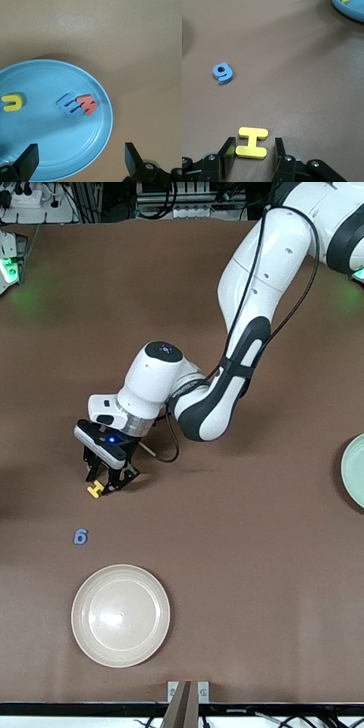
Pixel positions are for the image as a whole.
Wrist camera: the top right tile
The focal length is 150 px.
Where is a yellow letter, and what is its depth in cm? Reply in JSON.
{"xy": [252, 143], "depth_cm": 15.4}
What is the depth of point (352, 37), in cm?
27.4
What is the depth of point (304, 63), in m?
0.23
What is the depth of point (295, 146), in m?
0.16
